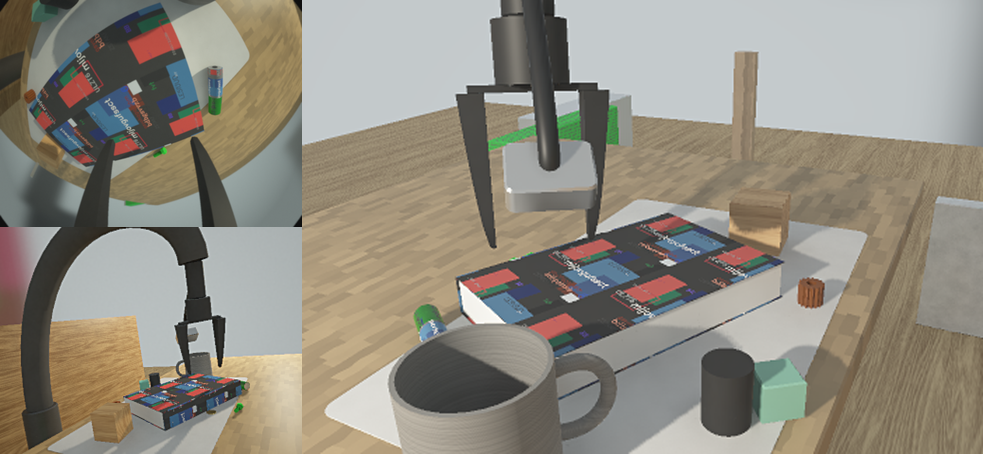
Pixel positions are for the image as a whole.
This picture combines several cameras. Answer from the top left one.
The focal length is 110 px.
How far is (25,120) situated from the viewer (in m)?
0.161

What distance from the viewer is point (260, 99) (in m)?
0.163

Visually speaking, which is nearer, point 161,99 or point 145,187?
point 161,99

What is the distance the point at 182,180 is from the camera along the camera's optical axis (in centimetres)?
32.9

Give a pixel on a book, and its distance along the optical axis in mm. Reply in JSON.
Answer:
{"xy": [122, 91], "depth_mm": 109}

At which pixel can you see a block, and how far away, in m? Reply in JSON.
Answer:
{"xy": [50, 151], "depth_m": 0.160}

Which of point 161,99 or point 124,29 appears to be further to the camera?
point 161,99

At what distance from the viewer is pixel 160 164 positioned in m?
0.253

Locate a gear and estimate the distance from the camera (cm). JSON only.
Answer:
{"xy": [29, 96], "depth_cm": 11.6}

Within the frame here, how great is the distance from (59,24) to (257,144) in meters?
0.592

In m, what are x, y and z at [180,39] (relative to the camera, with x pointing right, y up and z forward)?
(0.035, 0.088, 0.111)

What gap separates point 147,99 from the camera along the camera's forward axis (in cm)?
11.5

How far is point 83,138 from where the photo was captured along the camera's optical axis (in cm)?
14.5

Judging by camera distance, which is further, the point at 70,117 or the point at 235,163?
the point at 235,163

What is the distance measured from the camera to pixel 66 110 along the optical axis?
11.7cm

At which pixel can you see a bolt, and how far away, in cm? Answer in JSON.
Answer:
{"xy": [159, 152], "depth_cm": 21.1}

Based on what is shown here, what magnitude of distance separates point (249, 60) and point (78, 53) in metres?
0.235

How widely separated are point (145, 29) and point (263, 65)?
21.8 cm

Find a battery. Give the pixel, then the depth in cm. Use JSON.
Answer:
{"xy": [215, 89], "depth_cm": 12.9}

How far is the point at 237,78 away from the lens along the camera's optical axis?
0.456 ft

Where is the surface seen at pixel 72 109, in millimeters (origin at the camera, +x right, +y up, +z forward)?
(-97, 5, 116)

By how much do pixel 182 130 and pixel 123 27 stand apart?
0.133 meters
